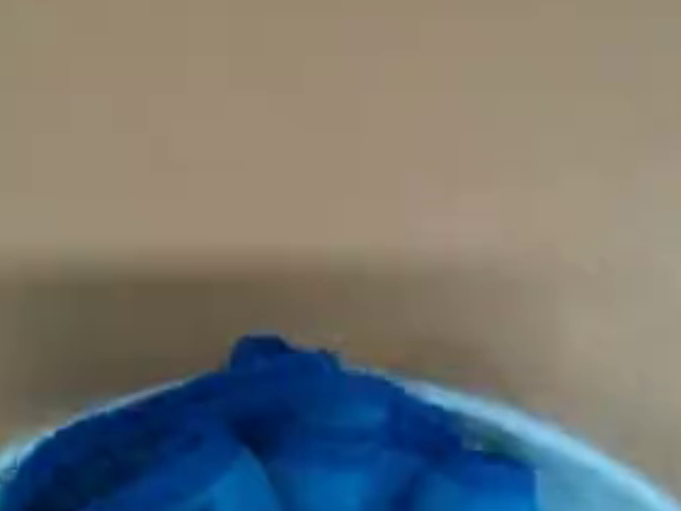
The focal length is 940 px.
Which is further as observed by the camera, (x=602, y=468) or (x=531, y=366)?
(x=531, y=366)

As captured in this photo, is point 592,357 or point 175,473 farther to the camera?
point 592,357

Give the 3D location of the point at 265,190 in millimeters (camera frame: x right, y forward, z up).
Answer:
(-14, 182, 12)

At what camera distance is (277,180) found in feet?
0.598

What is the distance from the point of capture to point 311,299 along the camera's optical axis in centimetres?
18.0

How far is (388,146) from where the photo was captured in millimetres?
181

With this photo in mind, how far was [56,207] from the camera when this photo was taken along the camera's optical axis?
184mm

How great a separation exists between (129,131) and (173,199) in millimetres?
16

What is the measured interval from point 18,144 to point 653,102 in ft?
0.403

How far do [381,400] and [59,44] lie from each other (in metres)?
0.100

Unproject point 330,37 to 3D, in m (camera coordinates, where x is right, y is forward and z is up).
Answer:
(-0.002, 0.184, 0.042)

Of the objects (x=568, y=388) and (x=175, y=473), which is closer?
(x=175, y=473)

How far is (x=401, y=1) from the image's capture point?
0.603ft

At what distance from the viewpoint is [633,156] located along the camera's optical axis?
7.02 inches

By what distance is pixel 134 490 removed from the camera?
13.1cm

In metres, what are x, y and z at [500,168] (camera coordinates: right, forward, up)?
(0.030, 0.180, 0.016)

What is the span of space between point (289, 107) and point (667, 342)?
8.4 cm

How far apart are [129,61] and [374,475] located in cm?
9.8

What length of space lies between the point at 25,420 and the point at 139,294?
33 millimetres

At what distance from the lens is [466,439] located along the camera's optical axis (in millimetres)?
152

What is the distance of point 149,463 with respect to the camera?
13.5 centimetres
